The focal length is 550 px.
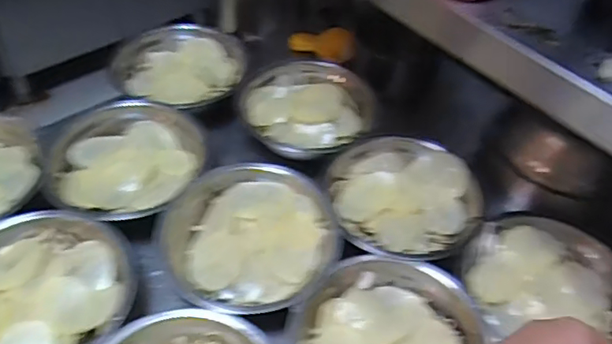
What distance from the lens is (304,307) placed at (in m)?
0.55

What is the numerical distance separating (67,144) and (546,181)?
594mm

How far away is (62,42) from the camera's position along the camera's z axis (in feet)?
6.02

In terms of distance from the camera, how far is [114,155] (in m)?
0.67

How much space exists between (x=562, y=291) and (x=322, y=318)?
9.92 inches

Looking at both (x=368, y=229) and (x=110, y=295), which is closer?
(x=110, y=295)

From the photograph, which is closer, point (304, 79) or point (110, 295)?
point (110, 295)

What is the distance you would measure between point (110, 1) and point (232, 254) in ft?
5.13

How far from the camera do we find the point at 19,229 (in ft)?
1.95

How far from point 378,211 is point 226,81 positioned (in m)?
0.32

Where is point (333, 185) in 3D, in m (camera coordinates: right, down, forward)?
(0.035, 0.017, 0.681)

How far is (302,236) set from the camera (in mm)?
627

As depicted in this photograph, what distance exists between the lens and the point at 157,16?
202.4 cm

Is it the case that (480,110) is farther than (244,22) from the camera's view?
No

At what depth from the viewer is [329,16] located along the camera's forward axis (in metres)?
0.97

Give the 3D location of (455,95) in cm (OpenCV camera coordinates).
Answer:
(21.7, -11.1, 80.3)

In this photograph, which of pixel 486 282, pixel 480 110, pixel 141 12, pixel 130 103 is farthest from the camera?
pixel 141 12

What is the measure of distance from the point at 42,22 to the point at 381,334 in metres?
1.62

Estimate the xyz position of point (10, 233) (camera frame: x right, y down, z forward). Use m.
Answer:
(-0.312, 0.065, 0.590)

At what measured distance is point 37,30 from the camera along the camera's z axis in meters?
1.74

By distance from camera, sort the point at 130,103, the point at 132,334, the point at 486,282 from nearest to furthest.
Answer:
the point at 132,334 < the point at 486,282 < the point at 130,103

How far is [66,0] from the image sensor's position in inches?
69.81

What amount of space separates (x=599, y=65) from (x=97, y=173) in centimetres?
53.4
